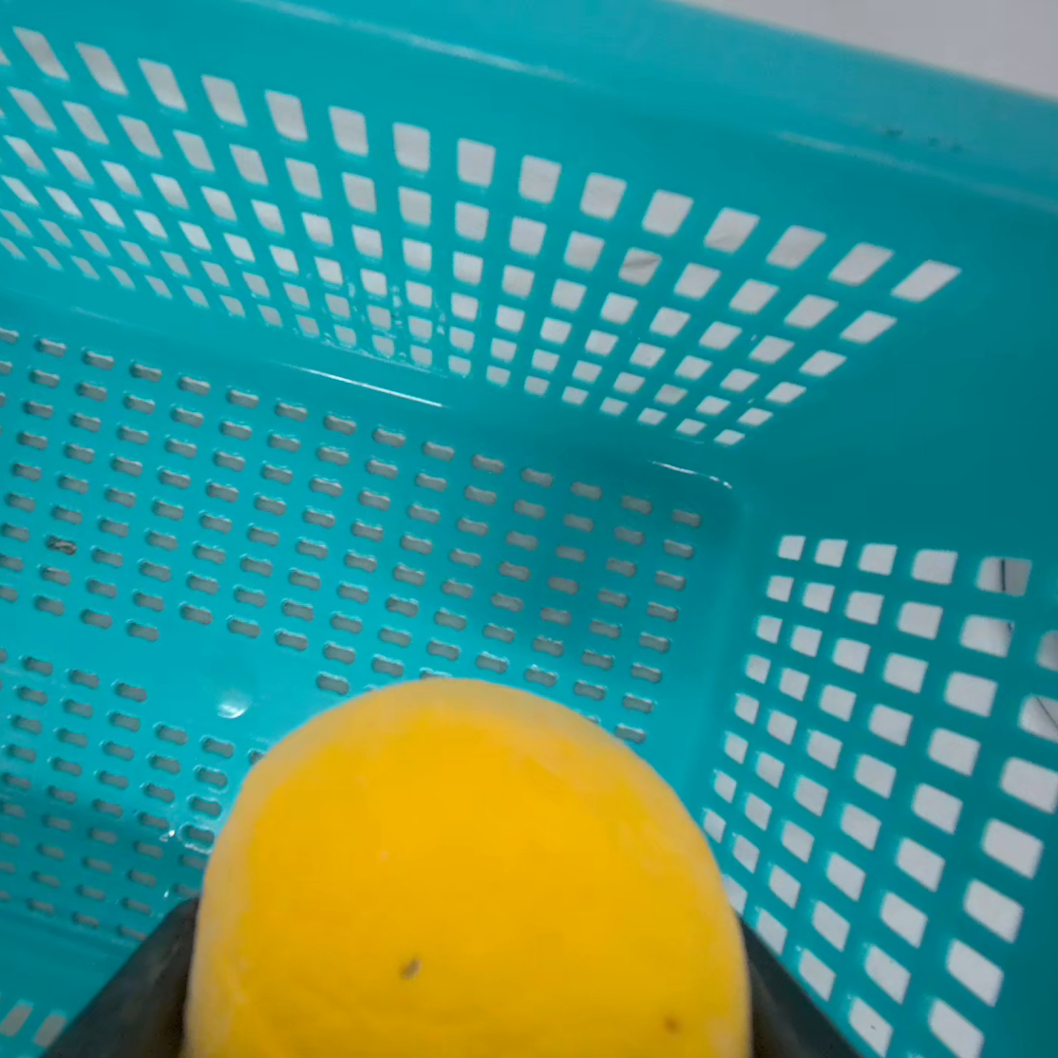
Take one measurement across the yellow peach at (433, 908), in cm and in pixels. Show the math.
Actual size: about 6.0 cm
Edges: (199, 908), (731, 908)
Size in the image = 731 - 199 = 532 px
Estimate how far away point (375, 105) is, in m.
0.094
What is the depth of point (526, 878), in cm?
6.6
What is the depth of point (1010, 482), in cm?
11.7
